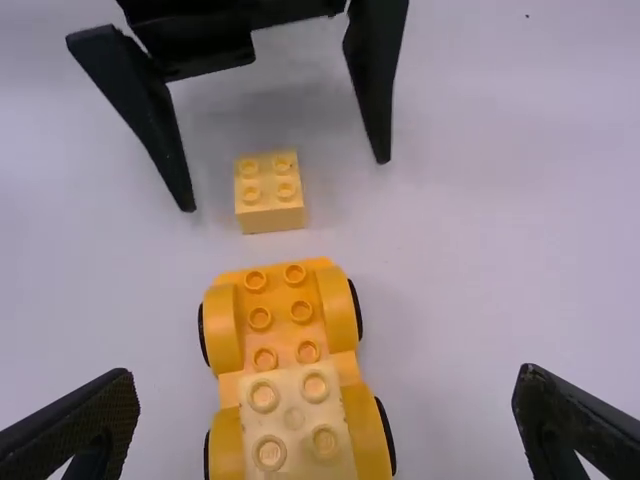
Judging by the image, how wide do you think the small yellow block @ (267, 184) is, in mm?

33

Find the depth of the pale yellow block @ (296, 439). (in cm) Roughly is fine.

12

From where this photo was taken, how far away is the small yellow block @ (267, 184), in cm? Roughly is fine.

19

